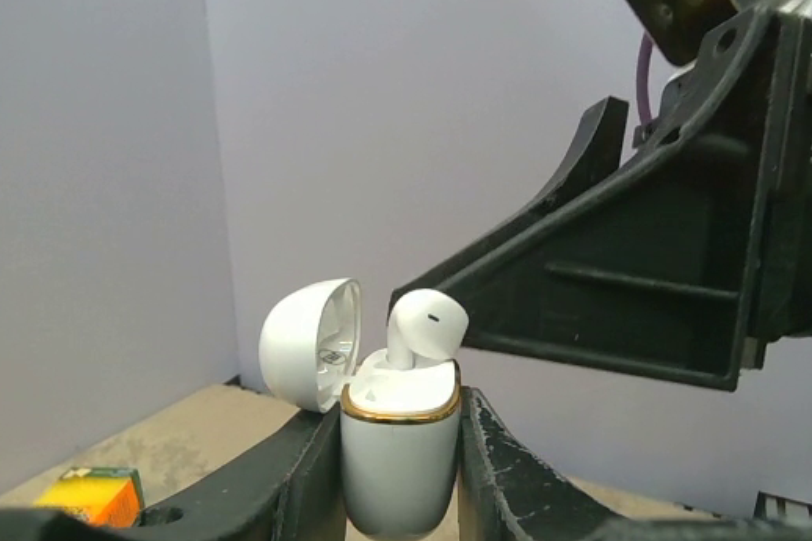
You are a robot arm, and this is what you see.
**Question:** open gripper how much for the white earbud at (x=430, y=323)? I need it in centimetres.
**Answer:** 1.8

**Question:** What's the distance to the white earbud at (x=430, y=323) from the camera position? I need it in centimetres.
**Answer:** 13.6

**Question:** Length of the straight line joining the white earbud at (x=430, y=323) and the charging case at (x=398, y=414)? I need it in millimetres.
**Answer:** 30

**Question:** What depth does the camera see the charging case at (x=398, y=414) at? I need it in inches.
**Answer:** 4.3

